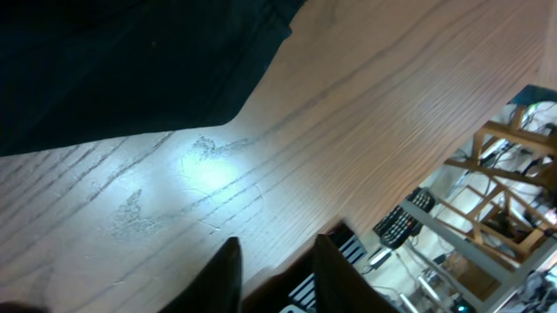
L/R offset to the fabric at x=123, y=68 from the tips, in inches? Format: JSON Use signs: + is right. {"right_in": -3.3}
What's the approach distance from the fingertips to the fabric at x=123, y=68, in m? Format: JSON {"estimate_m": 0.087}
